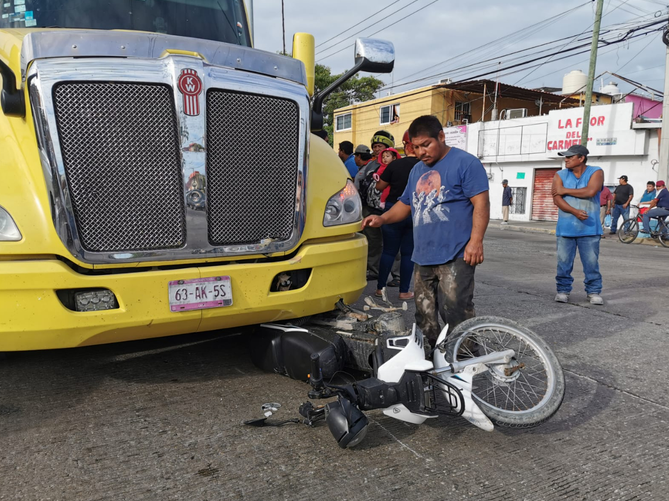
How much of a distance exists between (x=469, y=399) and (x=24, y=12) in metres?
3.79

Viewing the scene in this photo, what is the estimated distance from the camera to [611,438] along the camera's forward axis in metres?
2.71

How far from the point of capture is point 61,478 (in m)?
2.23

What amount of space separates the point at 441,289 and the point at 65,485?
7.52 feet

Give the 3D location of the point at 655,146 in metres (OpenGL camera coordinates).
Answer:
(12.10, 3.92, -19.79)

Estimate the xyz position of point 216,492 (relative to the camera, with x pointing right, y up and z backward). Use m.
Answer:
(-0.49, -1.00, -2.16)

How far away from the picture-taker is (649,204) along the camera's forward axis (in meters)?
16.6

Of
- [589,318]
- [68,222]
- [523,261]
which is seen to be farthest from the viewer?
[523,261]

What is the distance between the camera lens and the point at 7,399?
2.98 meters

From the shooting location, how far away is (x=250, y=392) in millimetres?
3167

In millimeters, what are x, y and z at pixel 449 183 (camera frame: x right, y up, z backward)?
(718, 415, -3263)

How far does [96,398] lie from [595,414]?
2.86m

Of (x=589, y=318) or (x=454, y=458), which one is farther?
(x=589, y=318)

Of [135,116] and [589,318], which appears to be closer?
[135,116]

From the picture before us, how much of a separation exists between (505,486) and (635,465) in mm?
689

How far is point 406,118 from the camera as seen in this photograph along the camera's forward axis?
3392 cm

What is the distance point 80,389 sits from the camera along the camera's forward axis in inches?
124

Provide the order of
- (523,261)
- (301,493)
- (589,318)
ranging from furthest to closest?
(523,261) → (589,318) → (301,493)

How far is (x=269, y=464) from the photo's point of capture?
238 cm

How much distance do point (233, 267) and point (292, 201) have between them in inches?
21.8

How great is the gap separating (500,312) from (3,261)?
4.29 meters

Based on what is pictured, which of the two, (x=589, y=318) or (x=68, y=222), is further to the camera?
(x=589, y=318)

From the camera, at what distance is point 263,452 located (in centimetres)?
248
